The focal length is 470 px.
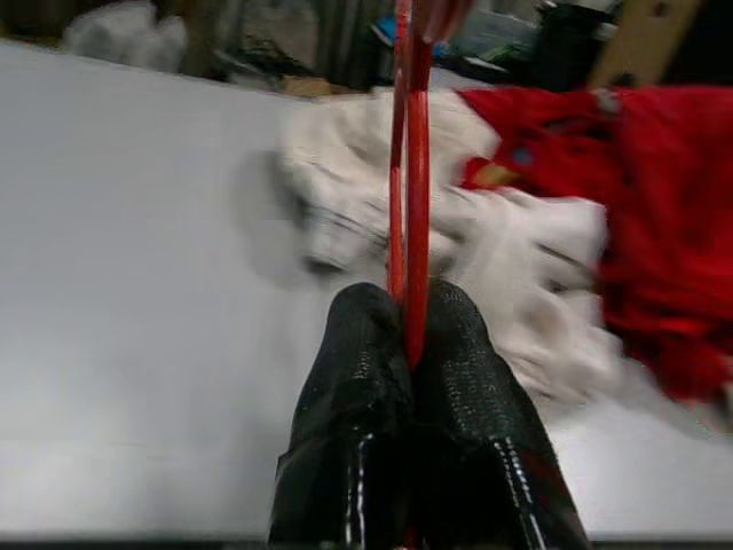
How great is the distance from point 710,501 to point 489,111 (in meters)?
0.348

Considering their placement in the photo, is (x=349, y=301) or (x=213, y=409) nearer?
(x=349, y=301)

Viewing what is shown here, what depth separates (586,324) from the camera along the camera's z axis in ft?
0.903

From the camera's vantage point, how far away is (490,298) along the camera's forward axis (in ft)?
0.895

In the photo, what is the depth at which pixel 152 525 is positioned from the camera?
0.169 meters

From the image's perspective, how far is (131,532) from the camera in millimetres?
166

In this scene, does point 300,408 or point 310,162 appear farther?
point 310,162

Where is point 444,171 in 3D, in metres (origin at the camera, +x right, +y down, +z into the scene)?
(0.062, -0.079, 0.369)

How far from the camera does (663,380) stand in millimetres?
304

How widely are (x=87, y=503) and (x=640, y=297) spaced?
323 mm

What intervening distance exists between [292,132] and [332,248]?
0.415 feet

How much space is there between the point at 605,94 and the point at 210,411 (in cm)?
40.3

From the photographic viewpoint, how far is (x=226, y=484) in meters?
0.186

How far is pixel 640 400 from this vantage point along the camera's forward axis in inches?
11.16

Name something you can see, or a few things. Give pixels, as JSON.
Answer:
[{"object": "red wire hanger", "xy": [409, 172]}]

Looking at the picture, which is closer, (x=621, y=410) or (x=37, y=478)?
(x=37, y=478)

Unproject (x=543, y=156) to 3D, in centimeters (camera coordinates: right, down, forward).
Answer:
(14.0, -9.1, 36.7)

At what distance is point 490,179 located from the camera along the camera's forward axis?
36.4cm
